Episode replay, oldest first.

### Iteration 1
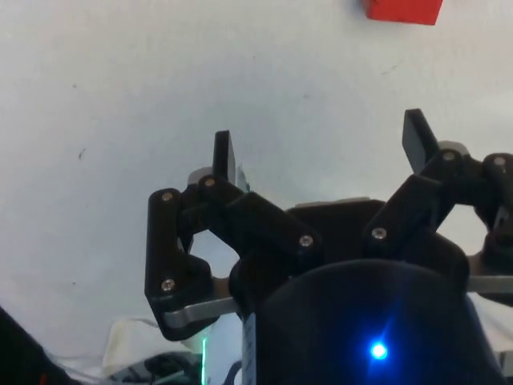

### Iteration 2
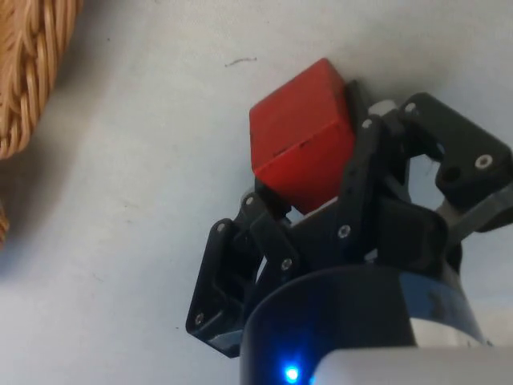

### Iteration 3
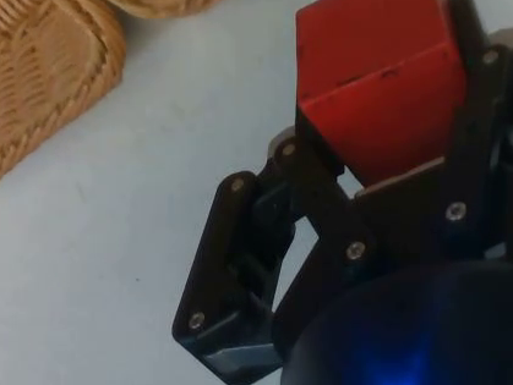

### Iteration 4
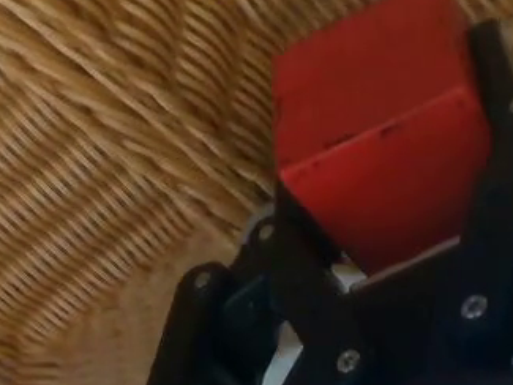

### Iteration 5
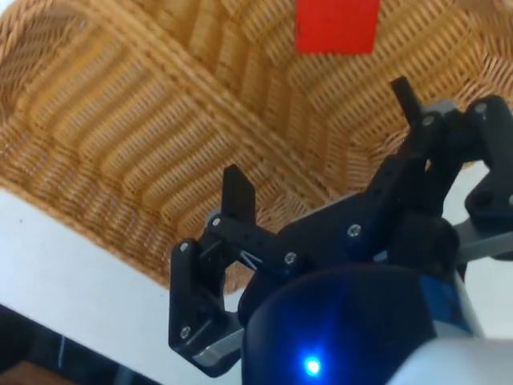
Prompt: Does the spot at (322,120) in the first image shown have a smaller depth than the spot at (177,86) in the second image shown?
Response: No

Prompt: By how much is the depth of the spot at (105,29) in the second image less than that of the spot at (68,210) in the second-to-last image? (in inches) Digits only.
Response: 6.7

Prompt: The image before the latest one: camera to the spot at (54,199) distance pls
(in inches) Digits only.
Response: 15.5

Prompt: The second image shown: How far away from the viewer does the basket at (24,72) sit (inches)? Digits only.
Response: 6.7

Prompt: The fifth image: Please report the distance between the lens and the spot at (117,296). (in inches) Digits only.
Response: 24.2

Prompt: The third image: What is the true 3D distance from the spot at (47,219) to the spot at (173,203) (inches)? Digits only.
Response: 3.4

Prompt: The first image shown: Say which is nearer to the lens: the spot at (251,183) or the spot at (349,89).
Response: spot at (349,89)

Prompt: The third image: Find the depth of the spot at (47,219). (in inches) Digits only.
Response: 20.3

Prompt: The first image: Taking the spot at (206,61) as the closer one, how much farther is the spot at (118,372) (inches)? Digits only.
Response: 12.5

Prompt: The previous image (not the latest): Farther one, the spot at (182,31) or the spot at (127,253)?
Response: spot at (127,253)

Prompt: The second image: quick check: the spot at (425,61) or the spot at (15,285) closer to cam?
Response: spot at (425,61)

